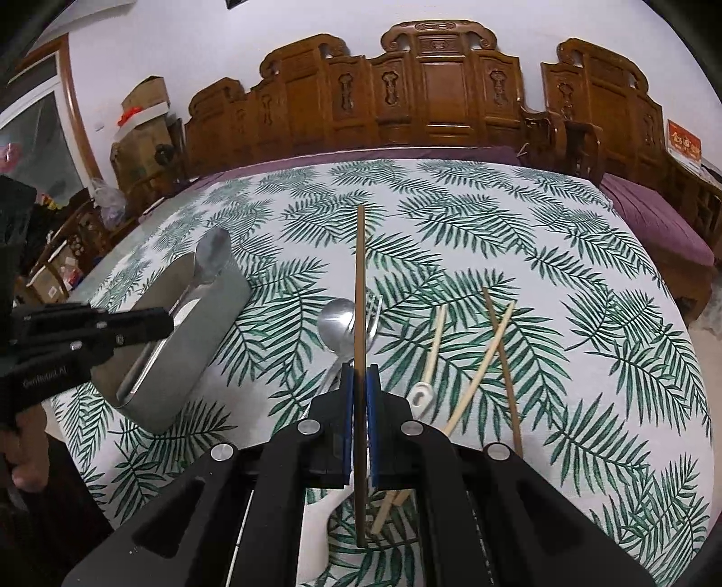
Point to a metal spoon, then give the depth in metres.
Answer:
(336, 323), 0.234 metres

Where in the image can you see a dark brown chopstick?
(359,289)

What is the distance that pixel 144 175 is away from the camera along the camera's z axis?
134.5 cm

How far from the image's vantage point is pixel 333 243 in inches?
14.13

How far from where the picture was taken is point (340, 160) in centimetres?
107.0

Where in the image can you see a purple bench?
[654,217]

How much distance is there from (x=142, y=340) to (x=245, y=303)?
0.559 ft

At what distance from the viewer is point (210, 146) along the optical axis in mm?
1459

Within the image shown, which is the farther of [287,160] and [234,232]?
[287,160]

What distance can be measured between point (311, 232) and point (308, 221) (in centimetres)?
4.1

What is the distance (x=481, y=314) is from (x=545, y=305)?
71 mm

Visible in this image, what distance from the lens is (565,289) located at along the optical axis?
0.235 metres

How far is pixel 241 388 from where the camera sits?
221 millimetres

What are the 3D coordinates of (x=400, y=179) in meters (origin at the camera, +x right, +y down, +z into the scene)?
(0.080, -0.243, 0.496)

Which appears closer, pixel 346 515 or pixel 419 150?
pixel 346 515

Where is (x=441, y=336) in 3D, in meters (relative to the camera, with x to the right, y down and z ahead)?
(0.068, 0.026, 0.224)

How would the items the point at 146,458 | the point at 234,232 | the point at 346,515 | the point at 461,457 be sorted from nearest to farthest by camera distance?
the point at 461,457 < the point at 346,515 < the point at 146,458 < the point at 234,232

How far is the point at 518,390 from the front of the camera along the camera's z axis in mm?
177

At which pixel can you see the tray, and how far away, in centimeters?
(199,343), 23.3 centimeters

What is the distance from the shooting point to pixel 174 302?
31.6 cm

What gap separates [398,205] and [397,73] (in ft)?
3.389
